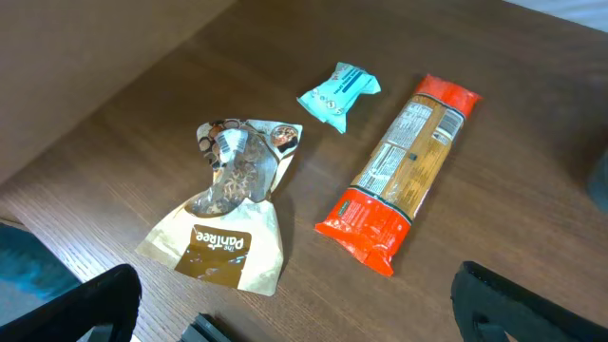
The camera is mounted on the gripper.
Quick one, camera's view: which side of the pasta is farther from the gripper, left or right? right
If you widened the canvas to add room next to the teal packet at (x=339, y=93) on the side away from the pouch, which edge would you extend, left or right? right
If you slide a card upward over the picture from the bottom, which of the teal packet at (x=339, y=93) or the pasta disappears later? the teal packet
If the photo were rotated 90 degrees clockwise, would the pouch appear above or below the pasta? above
